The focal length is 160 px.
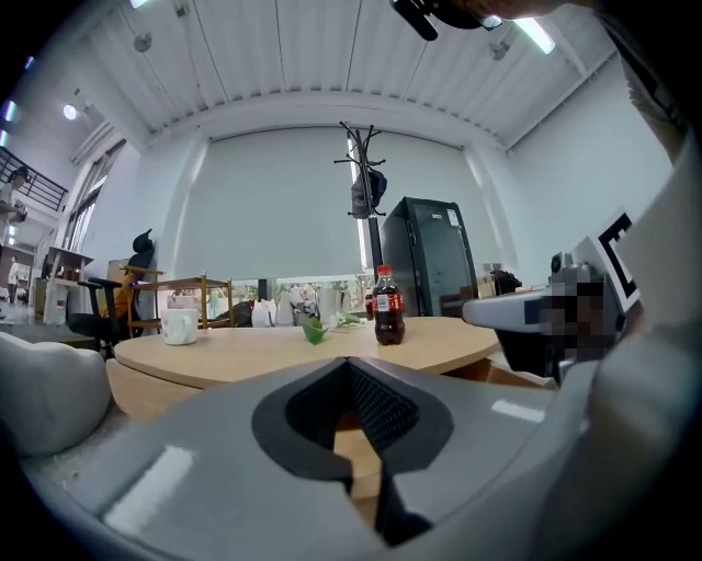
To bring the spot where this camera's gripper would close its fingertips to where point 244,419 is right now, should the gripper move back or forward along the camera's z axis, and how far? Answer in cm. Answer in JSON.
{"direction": "back", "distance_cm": 6.1}

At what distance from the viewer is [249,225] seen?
4.225ft

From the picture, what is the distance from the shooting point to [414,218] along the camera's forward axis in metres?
0.784

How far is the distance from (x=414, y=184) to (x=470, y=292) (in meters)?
1.330

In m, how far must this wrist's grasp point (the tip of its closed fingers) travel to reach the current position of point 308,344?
0.286

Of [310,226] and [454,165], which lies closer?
[310,226]

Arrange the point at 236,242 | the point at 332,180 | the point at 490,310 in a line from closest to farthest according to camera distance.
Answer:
the point at 490,310 → the point at 236,242 → the point at 332,180

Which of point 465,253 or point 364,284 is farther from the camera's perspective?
point 364,284

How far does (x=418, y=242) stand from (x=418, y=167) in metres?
1.483

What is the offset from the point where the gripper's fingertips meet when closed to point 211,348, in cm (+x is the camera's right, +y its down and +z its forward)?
(-31.7, 10.6, 18.5)

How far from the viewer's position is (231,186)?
1.320 meters

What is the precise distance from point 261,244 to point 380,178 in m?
1.041

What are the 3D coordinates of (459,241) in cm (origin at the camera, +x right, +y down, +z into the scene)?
(62.1, -20.8, 81.3)

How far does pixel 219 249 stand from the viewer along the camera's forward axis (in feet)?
4.008

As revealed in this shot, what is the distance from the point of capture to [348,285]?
1.411m

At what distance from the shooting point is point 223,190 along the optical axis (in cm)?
130.2

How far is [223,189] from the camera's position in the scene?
1.305m

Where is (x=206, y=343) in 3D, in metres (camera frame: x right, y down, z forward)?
(-0.371, 0.171, 0.341)

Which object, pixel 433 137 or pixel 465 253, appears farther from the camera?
pixel 433 137

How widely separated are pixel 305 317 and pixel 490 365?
0.959 metres

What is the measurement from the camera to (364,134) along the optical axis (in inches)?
63.32

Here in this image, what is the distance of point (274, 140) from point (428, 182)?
180.0cm

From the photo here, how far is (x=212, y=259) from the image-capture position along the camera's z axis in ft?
3.935

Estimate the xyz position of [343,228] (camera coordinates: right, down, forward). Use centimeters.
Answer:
(-3.5, -43.5, 138.9)

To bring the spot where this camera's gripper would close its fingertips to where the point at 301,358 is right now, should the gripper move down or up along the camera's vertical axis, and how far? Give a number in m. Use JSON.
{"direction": "down", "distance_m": 0.086}

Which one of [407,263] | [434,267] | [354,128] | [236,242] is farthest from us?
[354,128]

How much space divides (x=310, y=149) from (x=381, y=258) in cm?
154.7
